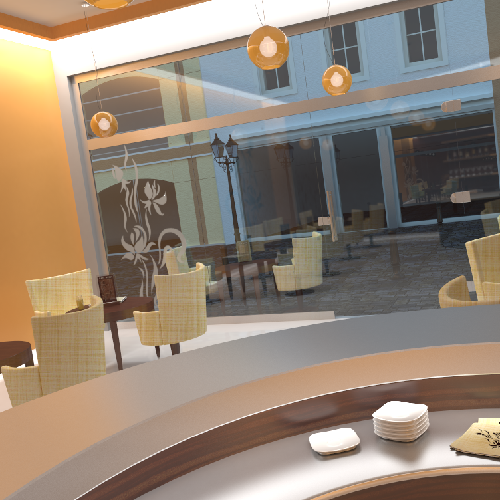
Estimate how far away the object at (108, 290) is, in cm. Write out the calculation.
Opposite edges: (106, 274), (110, 303)
Physical span ≈ 29.9 cm
Apparent span = √((110 - 106)² + (303 - 274)²) = 29 px
Focal length ≈ 590 px
Depth = focal length · physical span / apparent span = 590 · 29.9 / 29 = 608.3 cm
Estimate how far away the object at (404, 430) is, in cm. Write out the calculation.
Opposite edges: (374, 430), (428, 427)
Physical span ≈ 17.3 cm
Apparent span = √((428 - 374)² + (430 - 427)²) = 54 px
Depth = focal length · physical span / apparent span = 590 · 17.3 / 54 = 189.0 cm
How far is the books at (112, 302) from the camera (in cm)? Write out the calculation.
Opposite edges: (85, 302), (127, 298)
Physical span ≈ 45.4 cm
Apparent span = √((127 - 85)² + (302 - 298)²) = 42 px
Depth = focal length · physical span / apparent span = 590 · 45.4 / 42 = 637.8 cm
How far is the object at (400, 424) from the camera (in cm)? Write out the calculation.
Opposite edges: (374, 426), (428, 418)
Physical span ≈ 17.3 cm
Apparent span = √((428 - 374)² + (426 - 418)²) = 55 px
Depth = focal length · physical span / apparent span = 590 · 17.3 / 55 = 185.6 cm
